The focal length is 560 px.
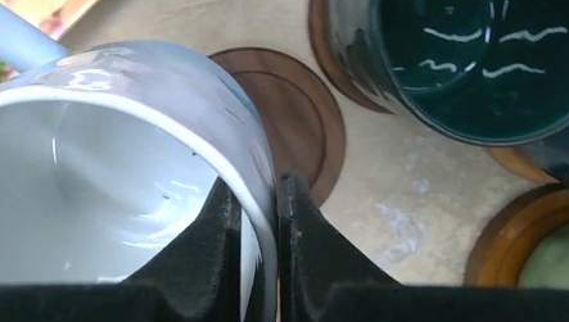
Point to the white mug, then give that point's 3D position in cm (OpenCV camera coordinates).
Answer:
(35, 191), at (-7.3, 0.9, 16.1)

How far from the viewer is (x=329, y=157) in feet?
0.864

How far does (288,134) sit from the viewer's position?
0.258 m

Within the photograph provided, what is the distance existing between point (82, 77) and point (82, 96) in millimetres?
12

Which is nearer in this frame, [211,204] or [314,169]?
[211,204]

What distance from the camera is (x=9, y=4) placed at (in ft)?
0.743

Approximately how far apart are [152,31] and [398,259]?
0.541ft

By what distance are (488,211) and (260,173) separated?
20.1cm

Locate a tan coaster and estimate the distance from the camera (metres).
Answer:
(507,237), 0.284 metres

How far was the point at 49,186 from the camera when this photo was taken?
166 mm

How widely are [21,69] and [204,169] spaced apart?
0.063 m

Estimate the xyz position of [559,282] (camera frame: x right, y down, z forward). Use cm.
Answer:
(12.4, 5.5, 26.0)

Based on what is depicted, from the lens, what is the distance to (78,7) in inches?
8.78

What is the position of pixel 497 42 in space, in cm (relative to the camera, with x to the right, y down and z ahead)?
(9.2, -5.1, 24.0)

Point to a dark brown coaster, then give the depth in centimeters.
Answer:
(297,116), 25.7 centimeters

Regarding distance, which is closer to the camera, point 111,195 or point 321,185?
point 111,195

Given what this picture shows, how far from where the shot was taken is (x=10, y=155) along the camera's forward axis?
0.149m

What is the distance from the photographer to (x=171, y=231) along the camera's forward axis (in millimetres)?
182

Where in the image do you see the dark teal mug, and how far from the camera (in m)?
(483,0), 0.247 m

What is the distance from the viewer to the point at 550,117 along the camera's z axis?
0.611ft

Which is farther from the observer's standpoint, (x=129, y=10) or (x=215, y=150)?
(x=129, y=10)
